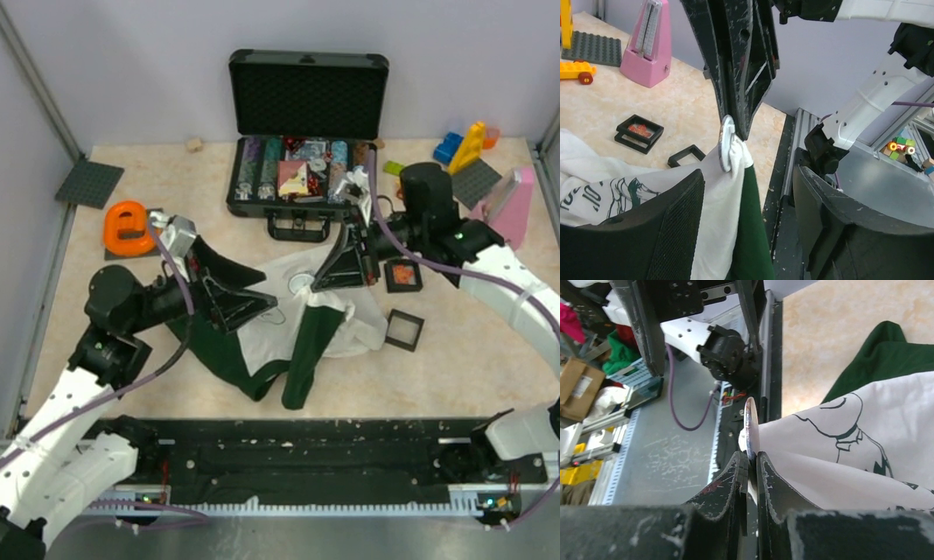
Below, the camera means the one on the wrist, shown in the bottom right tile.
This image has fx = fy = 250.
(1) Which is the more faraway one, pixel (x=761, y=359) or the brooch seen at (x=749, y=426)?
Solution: pixel (x=761, y=359)
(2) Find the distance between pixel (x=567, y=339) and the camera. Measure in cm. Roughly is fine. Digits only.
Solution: 308
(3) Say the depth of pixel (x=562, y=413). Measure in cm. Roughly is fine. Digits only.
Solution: 131
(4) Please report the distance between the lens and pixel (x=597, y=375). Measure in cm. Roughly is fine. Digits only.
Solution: 142
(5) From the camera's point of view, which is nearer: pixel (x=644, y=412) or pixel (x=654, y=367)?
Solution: pixel (x=654, y=367)
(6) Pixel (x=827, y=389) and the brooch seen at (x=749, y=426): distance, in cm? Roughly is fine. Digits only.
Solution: 36
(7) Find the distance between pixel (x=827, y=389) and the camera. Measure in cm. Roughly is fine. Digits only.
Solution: 46
